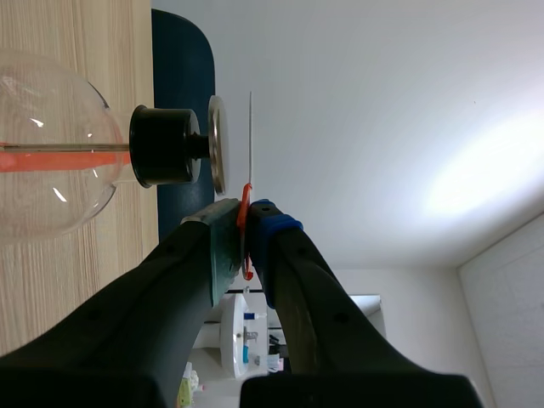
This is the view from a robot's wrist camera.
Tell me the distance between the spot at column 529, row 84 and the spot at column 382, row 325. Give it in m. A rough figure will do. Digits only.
1.8
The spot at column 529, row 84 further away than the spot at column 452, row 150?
nope
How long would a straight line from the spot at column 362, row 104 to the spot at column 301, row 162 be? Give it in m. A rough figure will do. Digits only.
0.4
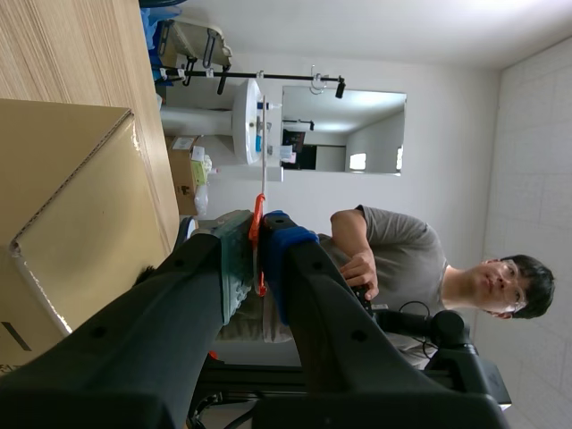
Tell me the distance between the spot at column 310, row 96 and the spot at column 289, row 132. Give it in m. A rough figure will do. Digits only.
0.3
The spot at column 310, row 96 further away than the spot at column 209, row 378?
yep
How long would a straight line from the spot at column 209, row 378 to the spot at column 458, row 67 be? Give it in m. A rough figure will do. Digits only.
2.4
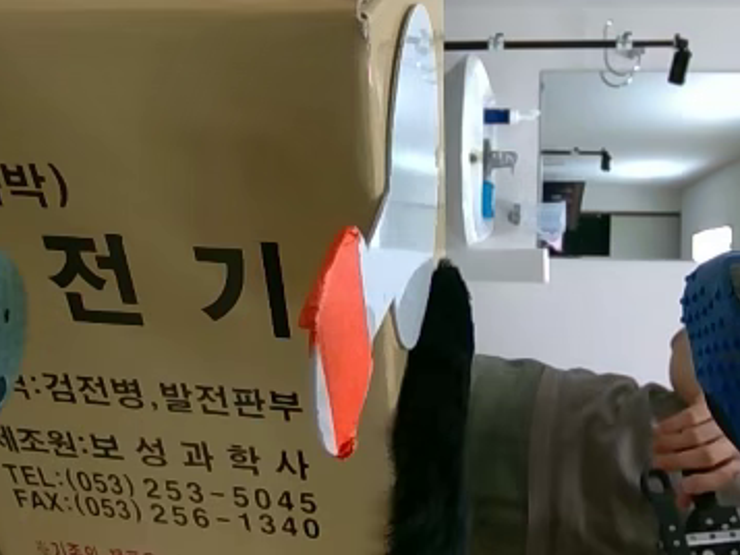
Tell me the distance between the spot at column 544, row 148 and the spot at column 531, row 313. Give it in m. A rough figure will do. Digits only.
0.7
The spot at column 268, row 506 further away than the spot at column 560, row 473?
nope
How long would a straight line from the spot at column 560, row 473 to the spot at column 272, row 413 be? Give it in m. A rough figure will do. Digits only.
0.9
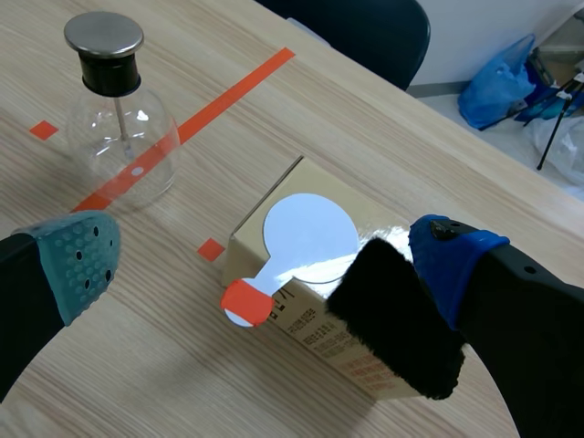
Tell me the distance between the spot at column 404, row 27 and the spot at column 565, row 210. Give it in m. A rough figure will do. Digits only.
0.4
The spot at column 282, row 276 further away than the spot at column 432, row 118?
nope
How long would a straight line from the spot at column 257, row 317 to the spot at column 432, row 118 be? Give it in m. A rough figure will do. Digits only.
0.4
